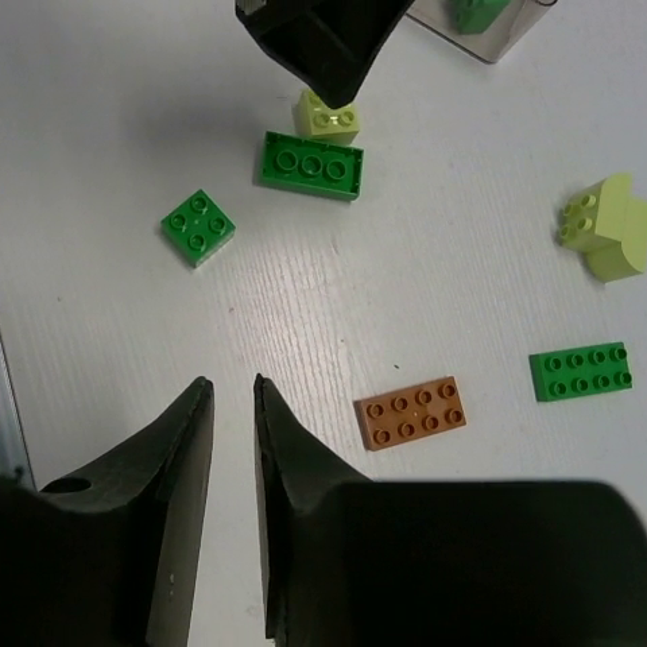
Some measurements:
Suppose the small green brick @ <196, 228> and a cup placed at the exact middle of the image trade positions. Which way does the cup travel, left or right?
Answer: left
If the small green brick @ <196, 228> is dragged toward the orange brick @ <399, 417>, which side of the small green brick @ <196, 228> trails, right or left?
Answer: left
